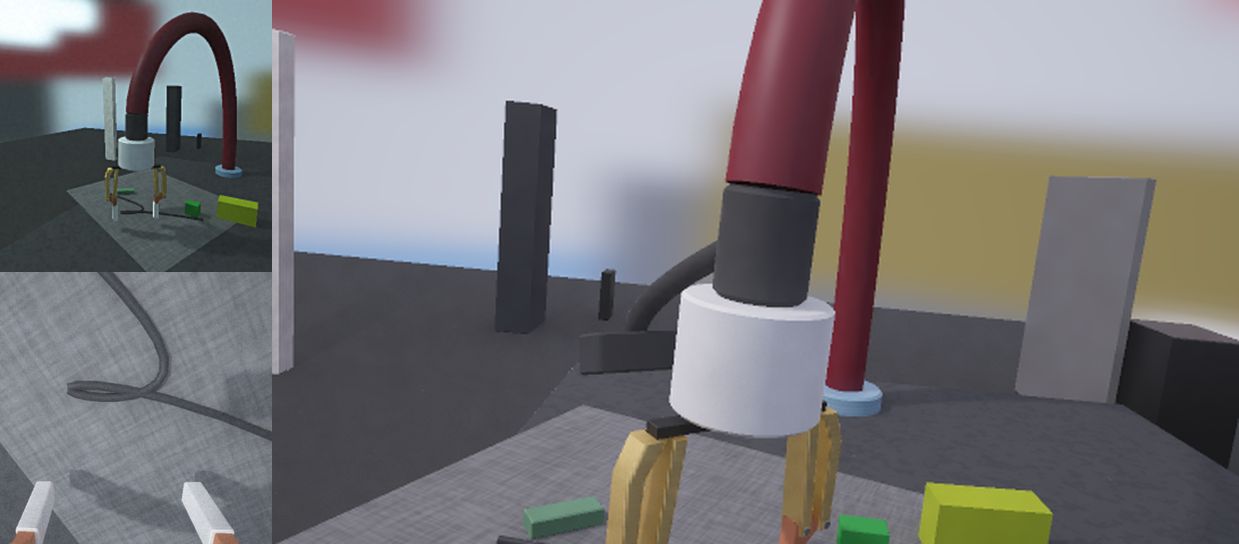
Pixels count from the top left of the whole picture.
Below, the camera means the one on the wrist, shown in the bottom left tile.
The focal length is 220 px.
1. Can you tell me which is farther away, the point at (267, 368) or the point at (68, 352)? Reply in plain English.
Of the pair the point at (267, 368) and the point at (68, 352), the one farther out is the point at (267, 368).
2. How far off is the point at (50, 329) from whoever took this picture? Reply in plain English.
The camera depth at the point at (50, 329) is 0.119m.
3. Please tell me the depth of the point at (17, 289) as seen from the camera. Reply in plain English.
The point at (17, 289) lies at roughly 0.110m from the camera.
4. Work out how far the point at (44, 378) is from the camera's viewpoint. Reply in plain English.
Looking through the camera, the point at (44, 378) is about 0.127m away.
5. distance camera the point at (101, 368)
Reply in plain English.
From the look of it, the point at (101, 368) is 0.130m from the camera.
